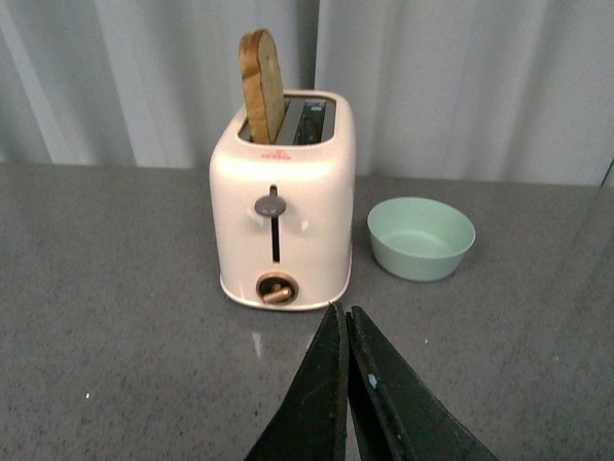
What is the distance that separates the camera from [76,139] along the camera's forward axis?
0.664 metres

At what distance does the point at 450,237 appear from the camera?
489 mm

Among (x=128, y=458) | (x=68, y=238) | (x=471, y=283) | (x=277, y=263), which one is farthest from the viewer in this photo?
(x=68, y=238)

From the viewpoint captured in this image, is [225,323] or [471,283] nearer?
[225,323]

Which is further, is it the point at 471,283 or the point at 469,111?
the point at 469,111

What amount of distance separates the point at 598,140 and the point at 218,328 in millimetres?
616

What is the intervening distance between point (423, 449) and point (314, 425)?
1.6 centimetres

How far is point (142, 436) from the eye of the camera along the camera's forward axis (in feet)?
0.990

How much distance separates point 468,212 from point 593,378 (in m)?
0.282

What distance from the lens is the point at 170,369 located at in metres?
0.352

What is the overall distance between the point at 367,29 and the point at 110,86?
0.388m

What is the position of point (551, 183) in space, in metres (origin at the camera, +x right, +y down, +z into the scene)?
(0.399, -0.076, 0.666)

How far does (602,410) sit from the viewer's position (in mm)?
324

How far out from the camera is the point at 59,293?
431mm

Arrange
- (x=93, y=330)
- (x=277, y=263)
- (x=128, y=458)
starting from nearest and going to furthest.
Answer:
(x=128, y=458) < (x=277, y=263) < (x=93, y=330)

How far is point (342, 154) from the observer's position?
34.1 cm

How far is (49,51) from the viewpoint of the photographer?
58.4 cm

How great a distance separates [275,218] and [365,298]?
0.502ft

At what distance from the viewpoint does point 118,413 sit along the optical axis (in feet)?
1.041

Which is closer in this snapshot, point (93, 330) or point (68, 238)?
point (93, 330)

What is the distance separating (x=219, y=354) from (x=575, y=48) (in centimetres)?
58.9

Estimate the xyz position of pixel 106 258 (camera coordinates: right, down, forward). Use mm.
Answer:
(-238, 34, 483)

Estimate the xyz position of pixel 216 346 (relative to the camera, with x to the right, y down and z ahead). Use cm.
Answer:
(-8.3, 10.6, 37.4)
